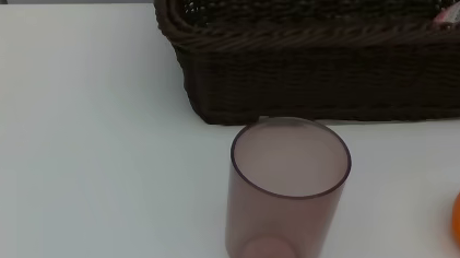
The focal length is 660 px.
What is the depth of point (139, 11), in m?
0.64
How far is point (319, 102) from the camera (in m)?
0.52
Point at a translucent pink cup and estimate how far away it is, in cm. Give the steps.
Position in the image: (291, 163)
Endpoints: (229, 197), (337, 203)
Size in pixels = √((337 − 229)² + (203 − 197)²) = 108 px
Actual size ≈ 6.3 cm
Distance from the camera = focal length × actual size ÷ size in pixels = 660 × 6.3 ÷ 108 = 38.5 cm
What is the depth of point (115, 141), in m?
0.53
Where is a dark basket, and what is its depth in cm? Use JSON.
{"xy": [303, 32], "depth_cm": 45.7}
